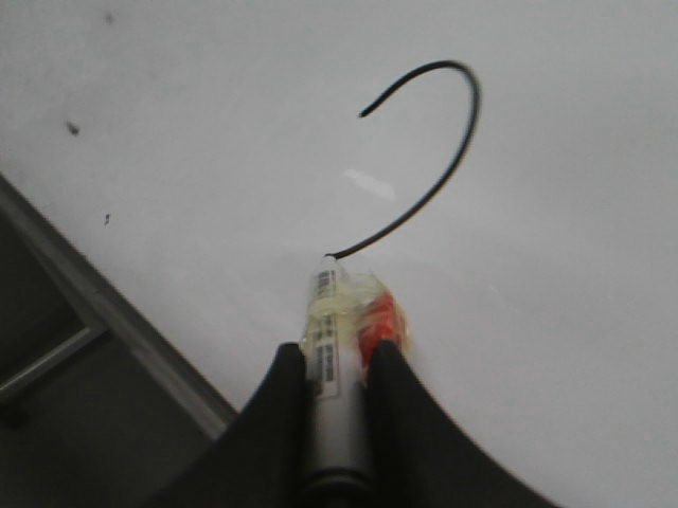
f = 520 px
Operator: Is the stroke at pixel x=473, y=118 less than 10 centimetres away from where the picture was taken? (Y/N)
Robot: N.
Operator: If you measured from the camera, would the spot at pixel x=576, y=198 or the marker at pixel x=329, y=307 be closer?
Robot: The marker at pixel x=329, y=307.
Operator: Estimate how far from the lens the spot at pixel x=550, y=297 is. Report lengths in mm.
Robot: Approx. 162 millimetres.
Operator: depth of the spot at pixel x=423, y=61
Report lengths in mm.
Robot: Approx. 186 millimetres.
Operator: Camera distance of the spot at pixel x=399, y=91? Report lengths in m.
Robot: Approx. 0.190 metres.
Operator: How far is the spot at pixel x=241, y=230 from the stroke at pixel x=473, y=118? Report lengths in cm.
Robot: Approx. 11.0 centimetres.
